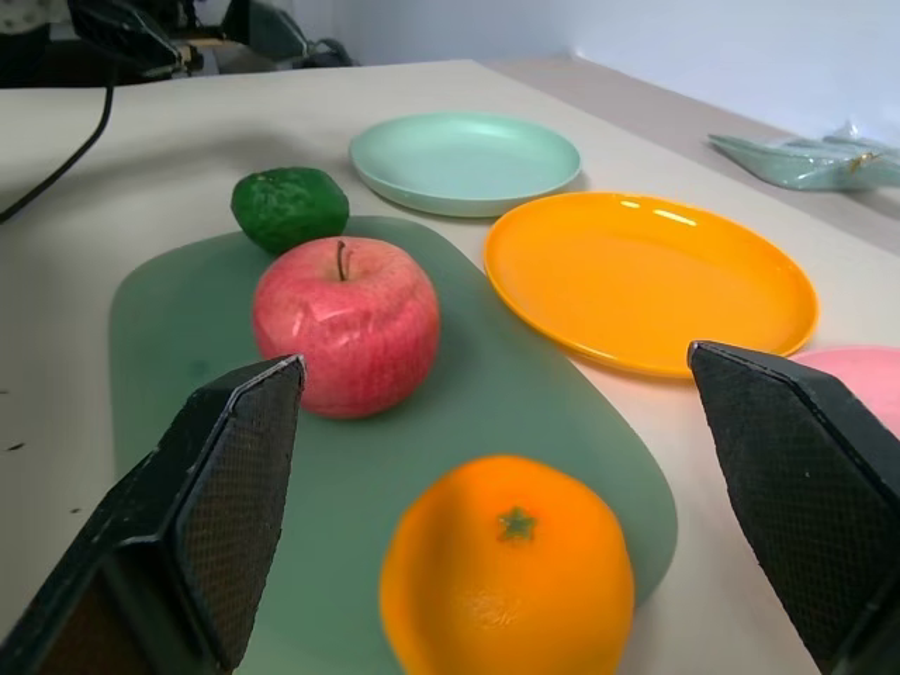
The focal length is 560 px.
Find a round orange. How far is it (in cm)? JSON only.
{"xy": [508, 577], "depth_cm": 14.3}
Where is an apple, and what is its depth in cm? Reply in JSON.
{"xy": [348, 303], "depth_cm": 21.4}
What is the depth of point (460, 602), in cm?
14.2
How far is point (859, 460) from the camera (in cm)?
6.2
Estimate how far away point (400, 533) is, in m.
0.166
